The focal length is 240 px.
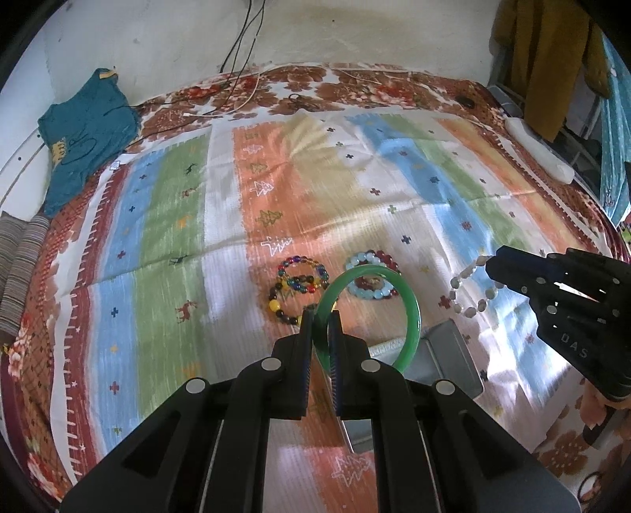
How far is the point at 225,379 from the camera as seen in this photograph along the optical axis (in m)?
0.229

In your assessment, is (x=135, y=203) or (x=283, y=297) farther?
(x=135, y=203)

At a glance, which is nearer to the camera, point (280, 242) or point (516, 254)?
point (516, 254)

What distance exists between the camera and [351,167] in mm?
449

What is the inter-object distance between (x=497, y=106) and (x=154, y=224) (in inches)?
54.73

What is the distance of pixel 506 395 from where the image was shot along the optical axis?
0.671 ft

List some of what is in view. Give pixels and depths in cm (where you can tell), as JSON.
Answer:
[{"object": "white bead bracelet", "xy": [469, 292]}, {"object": "green bangle", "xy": [410, 308]}, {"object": "striped sheet", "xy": [166, 237], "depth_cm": 33.4}]

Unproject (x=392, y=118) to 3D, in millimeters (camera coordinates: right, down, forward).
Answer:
(221, -427, 618)

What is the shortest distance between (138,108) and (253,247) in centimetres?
85.9

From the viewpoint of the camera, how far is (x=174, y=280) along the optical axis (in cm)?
28.8

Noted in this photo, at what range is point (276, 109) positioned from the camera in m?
0.606

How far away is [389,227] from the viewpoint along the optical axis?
36.8 cm

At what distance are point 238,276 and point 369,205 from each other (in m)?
0.237

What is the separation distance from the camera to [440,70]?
0.800 meters

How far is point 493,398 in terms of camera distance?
0.207m

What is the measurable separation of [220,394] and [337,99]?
0.826m

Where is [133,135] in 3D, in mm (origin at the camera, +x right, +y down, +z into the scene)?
(-596, -396, 523)

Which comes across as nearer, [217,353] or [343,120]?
[217,353]
